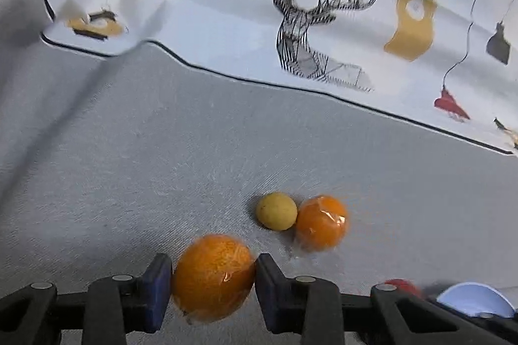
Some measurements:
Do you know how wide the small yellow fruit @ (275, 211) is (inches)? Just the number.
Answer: 1.2
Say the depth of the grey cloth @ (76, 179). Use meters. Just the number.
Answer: 0.233
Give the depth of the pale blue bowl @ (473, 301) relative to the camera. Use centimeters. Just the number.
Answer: 25.7
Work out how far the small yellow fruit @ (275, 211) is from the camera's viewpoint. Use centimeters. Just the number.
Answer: 25.1
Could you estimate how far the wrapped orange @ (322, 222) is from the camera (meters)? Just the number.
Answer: 0.241
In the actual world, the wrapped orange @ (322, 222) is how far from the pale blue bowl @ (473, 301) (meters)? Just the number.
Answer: 0.178
